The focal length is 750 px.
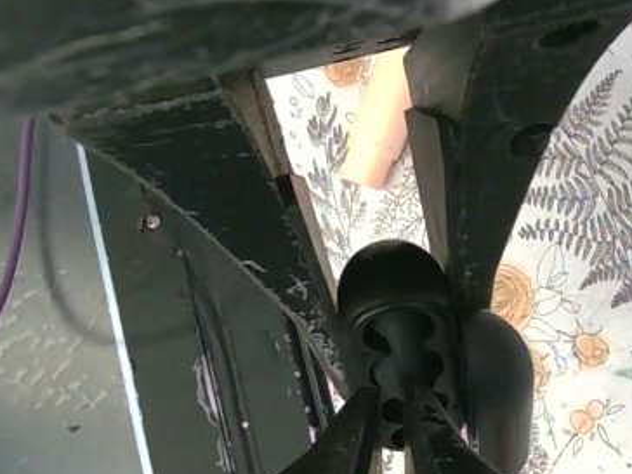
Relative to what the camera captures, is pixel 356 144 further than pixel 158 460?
No

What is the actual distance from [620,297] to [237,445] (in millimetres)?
248

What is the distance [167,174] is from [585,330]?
0.326m

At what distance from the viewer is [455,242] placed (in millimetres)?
144

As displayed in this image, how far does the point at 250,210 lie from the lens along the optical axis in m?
0.127

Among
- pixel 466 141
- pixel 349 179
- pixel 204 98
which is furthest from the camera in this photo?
pixel 349 179

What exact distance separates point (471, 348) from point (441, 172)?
37mm

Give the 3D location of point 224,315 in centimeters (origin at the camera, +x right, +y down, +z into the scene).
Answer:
(-5.7, 5.1, 48.7)

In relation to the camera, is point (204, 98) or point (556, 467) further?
point (556, 467)

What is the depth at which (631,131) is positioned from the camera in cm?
39.2

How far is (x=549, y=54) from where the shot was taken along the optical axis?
0.102m

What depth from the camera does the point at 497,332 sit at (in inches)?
5.81

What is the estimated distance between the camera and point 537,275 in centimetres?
40.3

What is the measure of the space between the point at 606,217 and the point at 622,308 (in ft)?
0.161

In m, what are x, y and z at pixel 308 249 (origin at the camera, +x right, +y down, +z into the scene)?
(-0.001, 0.002, 0.139)

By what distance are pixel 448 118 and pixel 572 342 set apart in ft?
0.971

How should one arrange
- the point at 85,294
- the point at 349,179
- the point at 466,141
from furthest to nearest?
1. the point at 85,294
2. the point at 349,179
3. the point at 466,141

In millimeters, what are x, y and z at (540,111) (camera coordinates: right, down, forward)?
(36, -20, 118)

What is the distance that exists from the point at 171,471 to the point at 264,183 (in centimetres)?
40.7

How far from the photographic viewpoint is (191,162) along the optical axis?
0.111 m

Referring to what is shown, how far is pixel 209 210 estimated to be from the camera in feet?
0.412

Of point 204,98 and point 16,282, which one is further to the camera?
point 16,282

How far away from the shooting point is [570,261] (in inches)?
15.61
